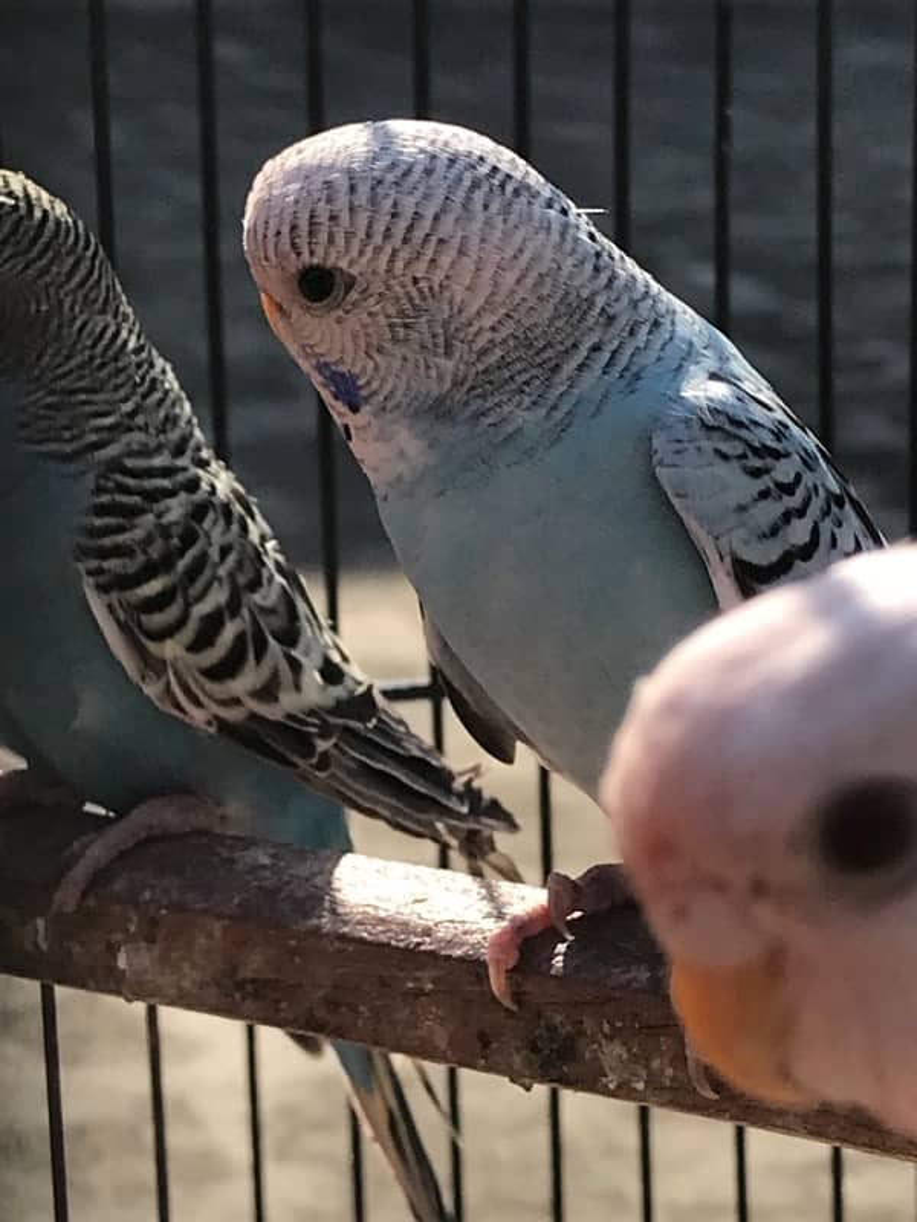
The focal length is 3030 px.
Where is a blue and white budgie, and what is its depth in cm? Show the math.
Location: (532, 433)
Opposite edges: (343, 127), (667, 646)
Apparent size = √((667 − 343)² + (646 − 127)²) = 612 px
Physical size ≈ 7.2 cm
Depth = focal length × physical size ÷ apparent size = 3030 × 7.2 ÷ 612 = 35.6 cm
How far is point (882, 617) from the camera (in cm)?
21.6
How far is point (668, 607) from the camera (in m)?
0.354
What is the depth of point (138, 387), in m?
0.409
